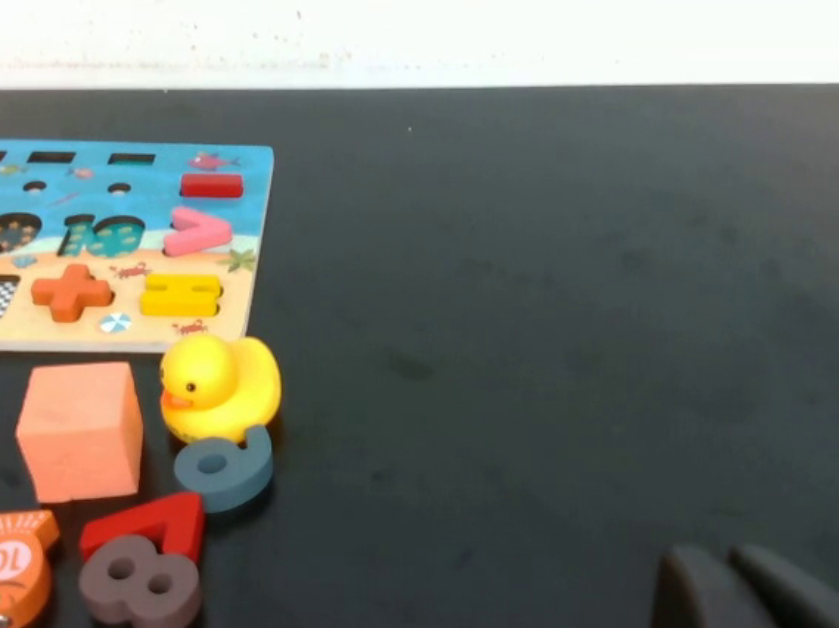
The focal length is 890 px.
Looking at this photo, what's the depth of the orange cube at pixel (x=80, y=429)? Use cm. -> 30.7 centimetres
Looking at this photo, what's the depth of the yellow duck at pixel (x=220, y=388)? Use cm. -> 33.2 centimetres
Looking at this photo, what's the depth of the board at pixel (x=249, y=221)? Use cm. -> 45.4 centimetres
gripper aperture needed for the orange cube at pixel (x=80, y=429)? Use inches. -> 1.8 inches
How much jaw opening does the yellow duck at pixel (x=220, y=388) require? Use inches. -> 1.8 inches
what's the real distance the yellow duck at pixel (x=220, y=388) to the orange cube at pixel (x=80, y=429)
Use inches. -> 2.1 inches
